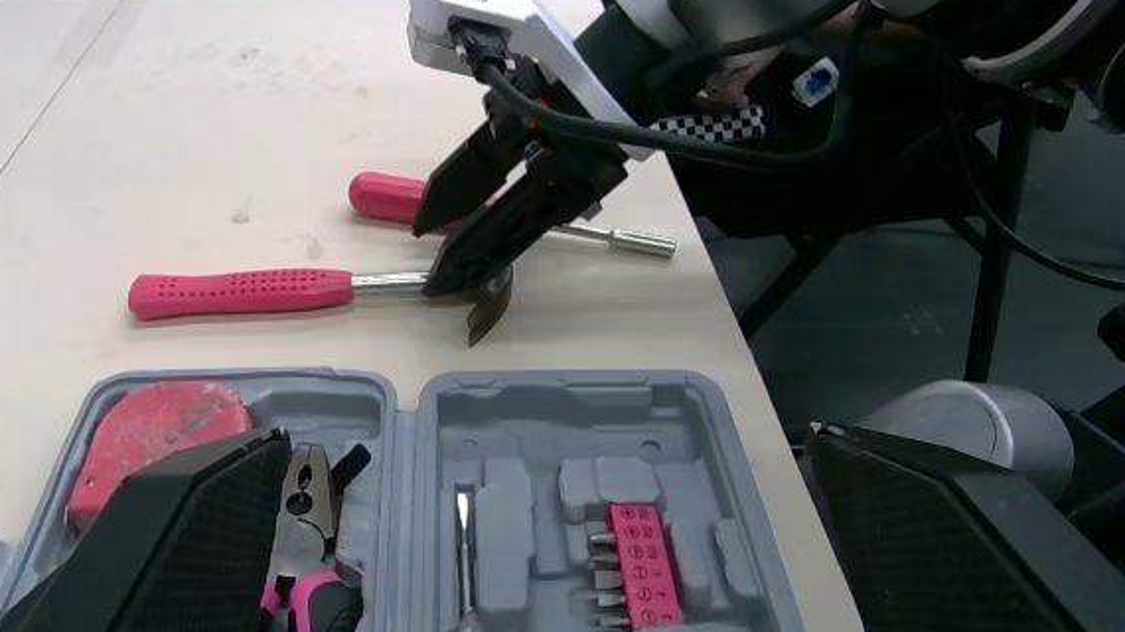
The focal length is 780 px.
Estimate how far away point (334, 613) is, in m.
0.231
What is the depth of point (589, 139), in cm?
27.7
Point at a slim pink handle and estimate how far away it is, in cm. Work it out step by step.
Location: (293, 289)
Opposite edges: (128, 298), (351, 288)
Span in the image = sqrt((351 - 128)^2 + (298 - 288)^2) = 223 px
Real span: about 9.7 cm
Distance from the camera = focal length * real span / span in the image = 780 * 9.7 / 223 = 33.9 cm
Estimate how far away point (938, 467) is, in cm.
7.8
